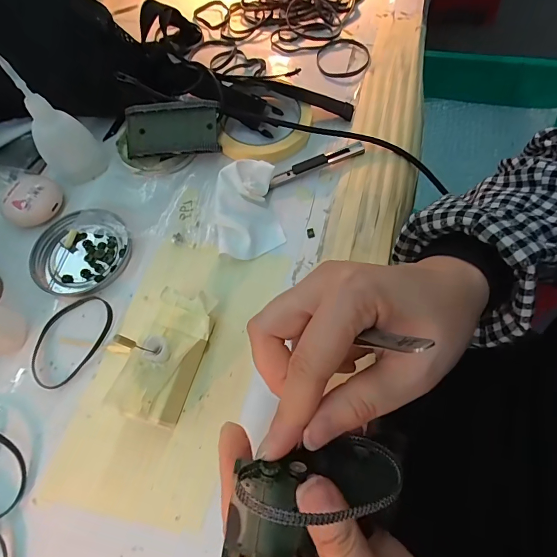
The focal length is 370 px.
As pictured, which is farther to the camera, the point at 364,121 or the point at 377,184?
the point at 364,121

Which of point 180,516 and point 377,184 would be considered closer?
point 180,516

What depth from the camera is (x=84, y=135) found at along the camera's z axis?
1.087 ft

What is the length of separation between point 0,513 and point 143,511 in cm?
8.8

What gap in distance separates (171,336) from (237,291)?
2.51 inches

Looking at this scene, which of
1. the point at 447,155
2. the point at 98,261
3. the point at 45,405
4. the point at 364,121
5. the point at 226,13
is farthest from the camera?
the point at 447,155

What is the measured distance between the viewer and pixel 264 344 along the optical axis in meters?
0.179

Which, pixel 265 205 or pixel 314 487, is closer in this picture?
pixel 314 487

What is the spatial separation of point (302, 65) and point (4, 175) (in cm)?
32.0

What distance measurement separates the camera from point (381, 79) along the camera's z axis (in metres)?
0.375

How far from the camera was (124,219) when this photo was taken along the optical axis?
0.322m

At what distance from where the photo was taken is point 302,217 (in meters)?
0.320

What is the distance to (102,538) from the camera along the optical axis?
0.237 m

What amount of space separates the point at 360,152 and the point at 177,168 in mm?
169

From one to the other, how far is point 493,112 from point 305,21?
1.423 feet

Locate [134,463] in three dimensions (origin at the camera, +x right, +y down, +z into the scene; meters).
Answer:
(-0.092, 0.118, 0.252)

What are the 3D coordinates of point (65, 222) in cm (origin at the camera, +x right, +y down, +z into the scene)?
(-18.2, -4.8, 32.6)

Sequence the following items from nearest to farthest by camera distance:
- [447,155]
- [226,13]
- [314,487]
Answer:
[314,487] → [226,13] → [447,155]

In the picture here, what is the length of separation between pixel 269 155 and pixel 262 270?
116 millimetres

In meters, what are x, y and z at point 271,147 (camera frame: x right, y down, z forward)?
(-0.006, -0.121, 0.337)

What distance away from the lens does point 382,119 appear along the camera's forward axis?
13.80 inches

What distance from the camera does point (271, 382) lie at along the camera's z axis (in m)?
0.179

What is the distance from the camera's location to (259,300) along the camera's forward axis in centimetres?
29.2
